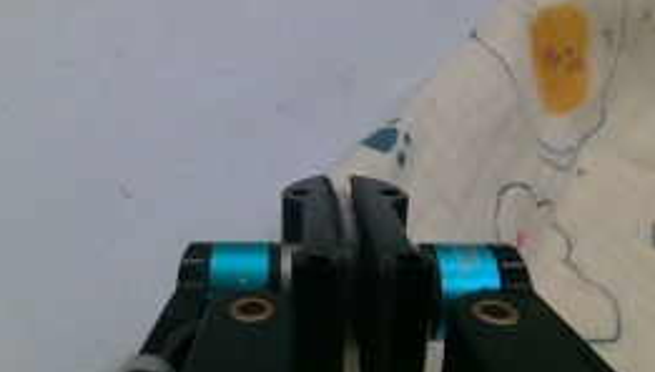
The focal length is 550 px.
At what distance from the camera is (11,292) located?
0.496 feet

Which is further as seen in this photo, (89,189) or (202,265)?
(89,189)

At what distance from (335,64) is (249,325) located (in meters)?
0.173

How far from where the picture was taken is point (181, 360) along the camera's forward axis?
7.1 cm

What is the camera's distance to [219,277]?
0.083m

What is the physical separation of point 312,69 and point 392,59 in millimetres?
35

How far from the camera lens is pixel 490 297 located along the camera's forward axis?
0.076 meters

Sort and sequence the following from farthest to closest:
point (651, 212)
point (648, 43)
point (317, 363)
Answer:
point (648, 43) > point (651, 212) > point (317, 363)

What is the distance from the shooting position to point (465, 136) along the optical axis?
0.161 meters

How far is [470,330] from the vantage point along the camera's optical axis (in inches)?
2.70

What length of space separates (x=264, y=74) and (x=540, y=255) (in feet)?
0.397

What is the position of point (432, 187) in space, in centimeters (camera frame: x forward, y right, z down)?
(14.6, 2.7, 0.0)

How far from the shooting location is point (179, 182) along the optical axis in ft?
0.595

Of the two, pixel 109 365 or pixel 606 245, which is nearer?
pixel 109 365

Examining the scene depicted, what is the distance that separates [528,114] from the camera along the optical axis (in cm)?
18.5

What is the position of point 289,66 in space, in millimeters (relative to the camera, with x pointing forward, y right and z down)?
(222, -16, -48)

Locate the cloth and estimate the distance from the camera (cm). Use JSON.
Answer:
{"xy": [633, 149], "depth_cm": 20.9}

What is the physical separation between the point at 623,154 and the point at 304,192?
15.3 cm
